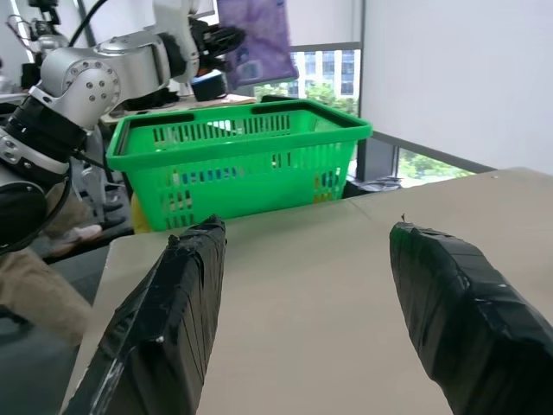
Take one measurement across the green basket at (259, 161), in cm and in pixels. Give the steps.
Real size ≈ 33.8 cm
Endpoints: (127, 175), (351, 152)
Apparent size = √((351 − 127)² + (175 − 152)²) = 225 px
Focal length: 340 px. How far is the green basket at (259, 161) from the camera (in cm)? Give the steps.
Depth = focal length × real size ÷ apparent size = 340 × 33.8 ÷ 225 = 51.1 cm
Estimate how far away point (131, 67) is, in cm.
34.5
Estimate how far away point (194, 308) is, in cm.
6.6
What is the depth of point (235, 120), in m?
0.727
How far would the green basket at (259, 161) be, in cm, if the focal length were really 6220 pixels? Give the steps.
Depth = focal length × real size ÷ apparent size = 6220 × 33.8 ÷ 225 = 934.4 cm
